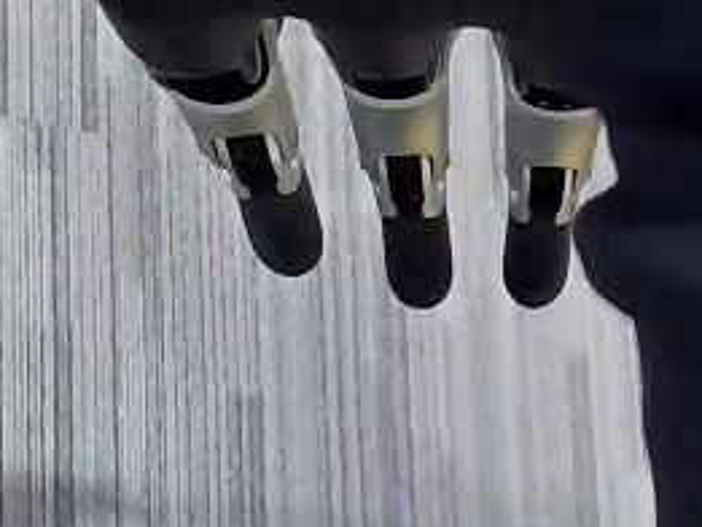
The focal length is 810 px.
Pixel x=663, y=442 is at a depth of 2.6 inches.
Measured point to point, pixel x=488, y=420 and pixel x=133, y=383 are 10.4 inches apart.
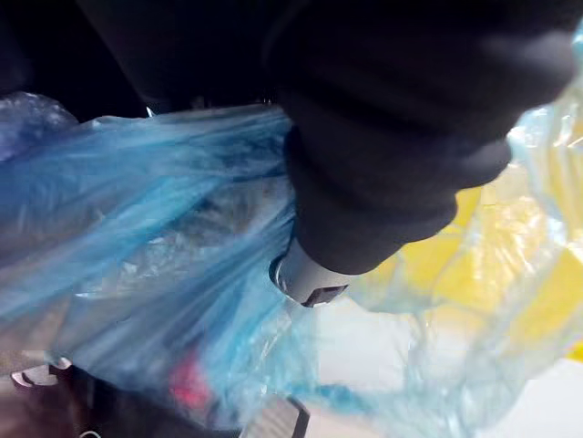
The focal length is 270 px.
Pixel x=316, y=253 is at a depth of 3.8 inches.
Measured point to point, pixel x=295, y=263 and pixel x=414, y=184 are 2.1 inches apart.
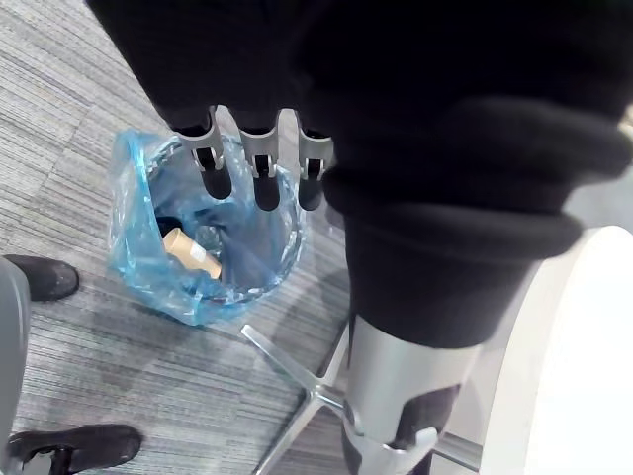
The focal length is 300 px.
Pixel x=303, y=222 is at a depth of 17.6 inches.
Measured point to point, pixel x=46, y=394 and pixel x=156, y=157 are 16.5 inches apart.
